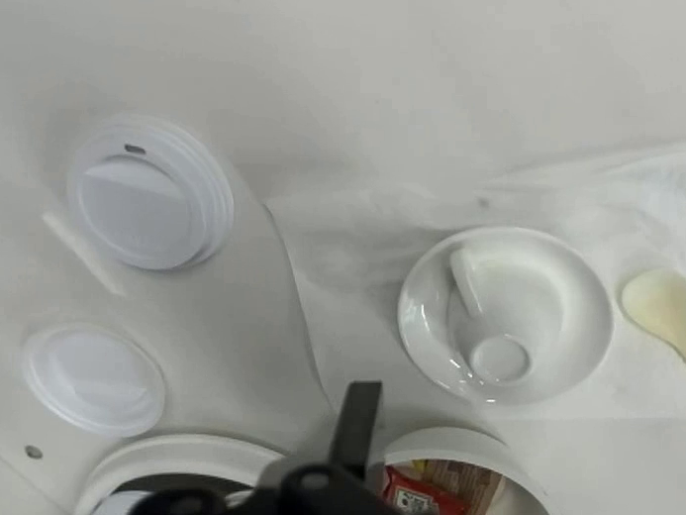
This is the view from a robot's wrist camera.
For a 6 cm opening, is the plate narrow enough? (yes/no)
no
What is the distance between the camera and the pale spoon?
39.4 cm
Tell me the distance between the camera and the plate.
39.7 cm
